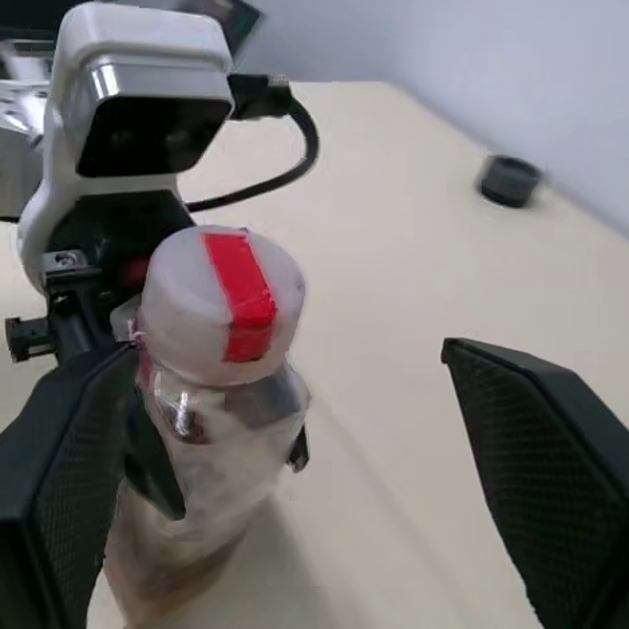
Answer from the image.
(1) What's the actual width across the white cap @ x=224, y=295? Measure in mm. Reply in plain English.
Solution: The width of the white cap @ x=224, y=295 is 40 millimetres.
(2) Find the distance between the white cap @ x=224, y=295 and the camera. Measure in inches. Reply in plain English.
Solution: Looking through the camera, the white cap @ x=224, y=295 is about 5.0 inches away.
